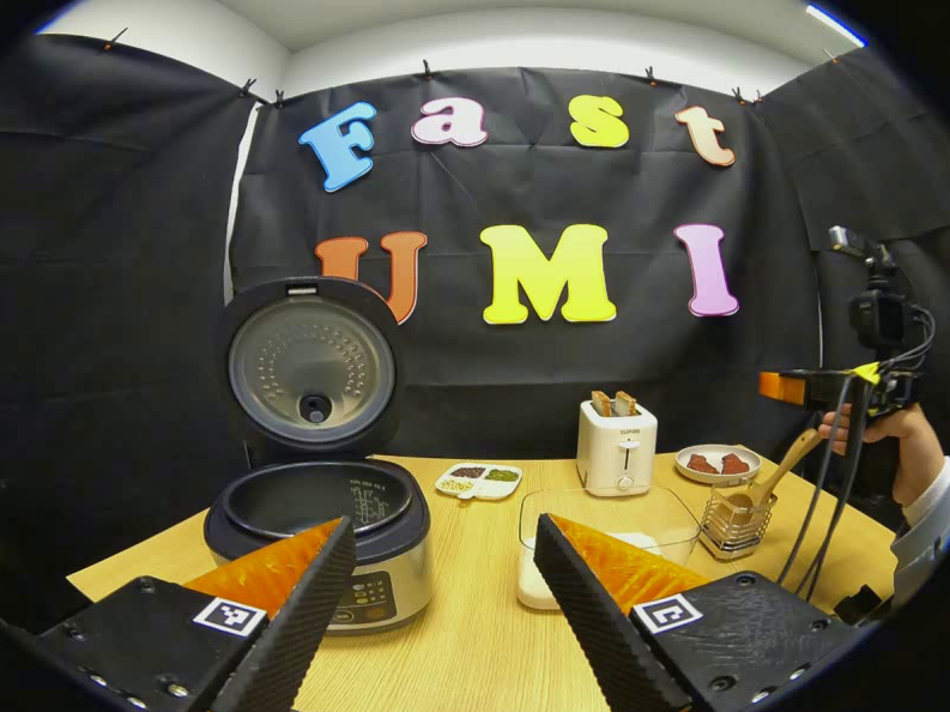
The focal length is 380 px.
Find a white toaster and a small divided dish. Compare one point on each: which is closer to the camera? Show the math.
White toaster: pixel (616, 446), depth: about 56.8 cm
Small divided dish: pixel (478, 480), depth: about 69.8 cm
Depths: 56.8 < 69.8
Closer: white toaster
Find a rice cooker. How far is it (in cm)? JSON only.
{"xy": [394, 557], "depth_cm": 26.7}
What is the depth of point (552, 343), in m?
0.92
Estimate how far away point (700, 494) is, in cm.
54.2
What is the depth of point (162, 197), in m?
0.71
